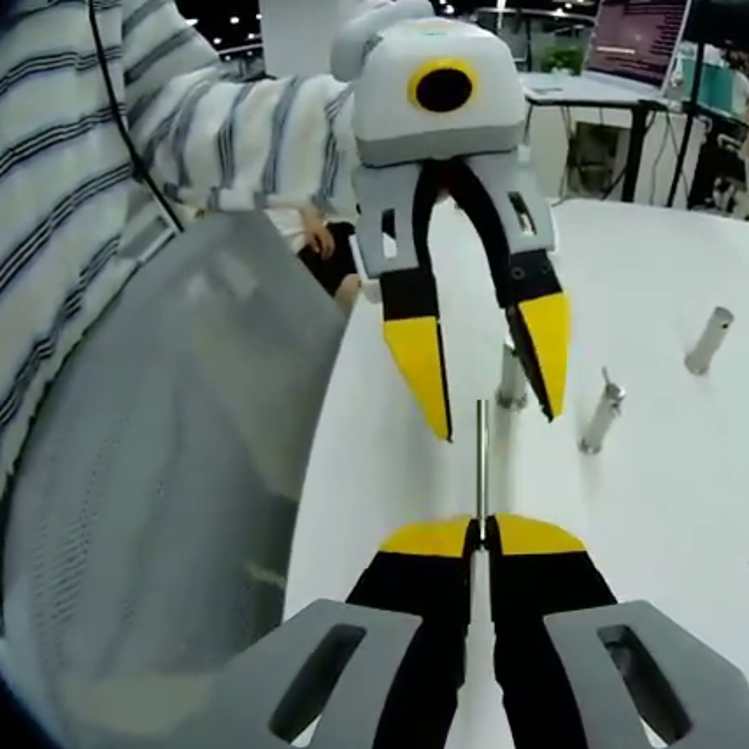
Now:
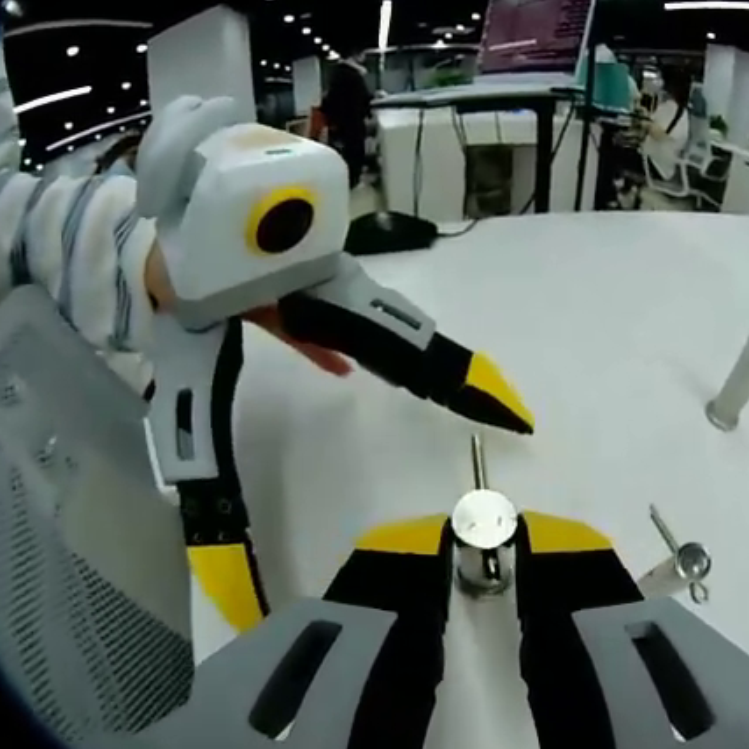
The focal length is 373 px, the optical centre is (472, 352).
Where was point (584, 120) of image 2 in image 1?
[689, 114]
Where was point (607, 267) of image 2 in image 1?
[654, 253]
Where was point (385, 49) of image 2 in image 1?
[503, 10]
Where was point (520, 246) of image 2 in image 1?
[592, 225]
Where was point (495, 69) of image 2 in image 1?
[599, 68]
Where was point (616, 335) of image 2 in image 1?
[640, 300]
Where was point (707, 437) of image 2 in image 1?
[680, 376]
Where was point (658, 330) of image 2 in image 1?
[673, 303]
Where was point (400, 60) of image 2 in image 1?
[518, 24]
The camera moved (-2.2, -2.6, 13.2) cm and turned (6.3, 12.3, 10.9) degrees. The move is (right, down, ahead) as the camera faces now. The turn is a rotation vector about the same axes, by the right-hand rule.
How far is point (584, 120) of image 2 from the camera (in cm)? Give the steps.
Match in image 1: (689, 114)
Lens distortion: too large to triangulate
Estimated depth ≈ 151.1 cm
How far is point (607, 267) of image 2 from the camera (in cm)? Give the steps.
Match in image 1: (654, 253)
Lens distortion: too large to triangulate
Estimated depth ≈ 35.4 cm
